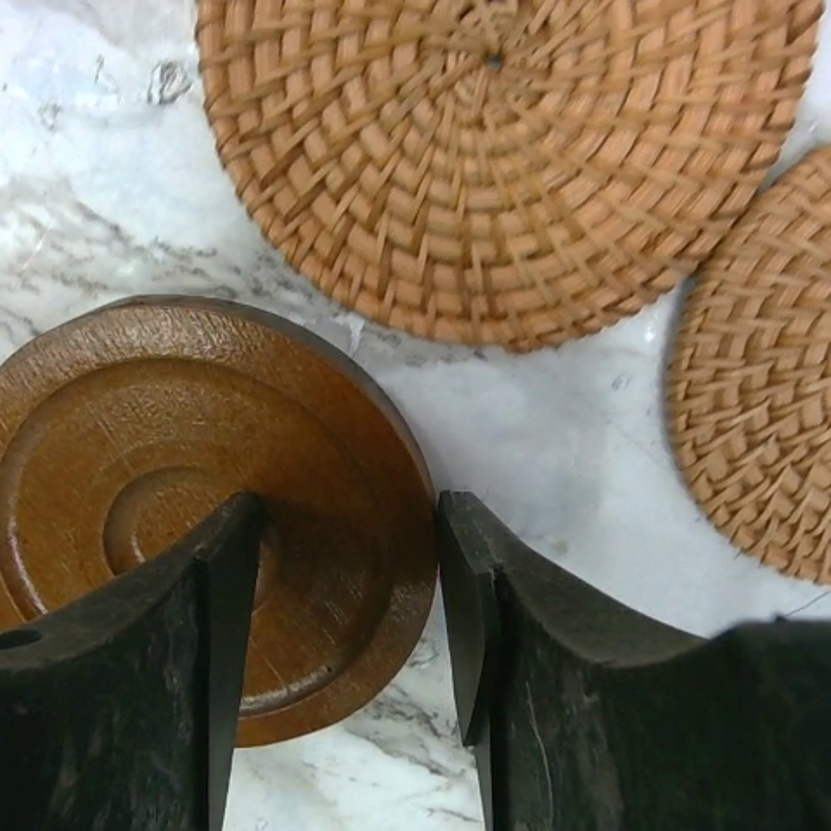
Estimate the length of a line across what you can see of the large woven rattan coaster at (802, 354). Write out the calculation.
Real span ≈ 8.6 cm
Opposite edges: (799, 163), (799, 575)
Span in the image = 575 - 163 = 412 px
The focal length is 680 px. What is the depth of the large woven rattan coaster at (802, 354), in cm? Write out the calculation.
Depth = focal length · real span / span in the image = 680 · 8.6 / 412 = 14.2 cm
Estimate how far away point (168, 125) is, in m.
0.131
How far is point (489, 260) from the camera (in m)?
0.130
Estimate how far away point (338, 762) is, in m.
0.181
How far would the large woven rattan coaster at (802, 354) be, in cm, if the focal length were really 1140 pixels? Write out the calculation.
Depth = focal length · real span / span in the image = 1140 · 8.6 / 412 = 23.8 cm
